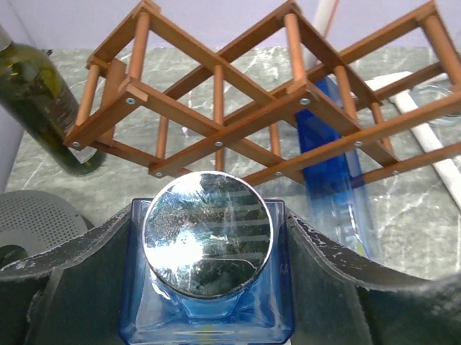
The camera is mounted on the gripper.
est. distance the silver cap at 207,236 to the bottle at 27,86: 33.2 centimetres
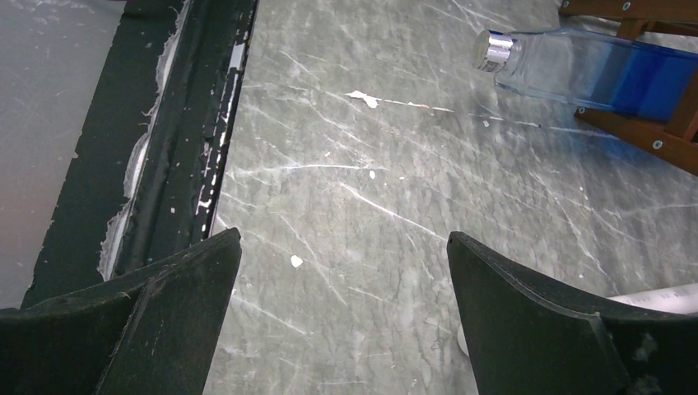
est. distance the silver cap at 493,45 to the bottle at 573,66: 7.6 centimetres
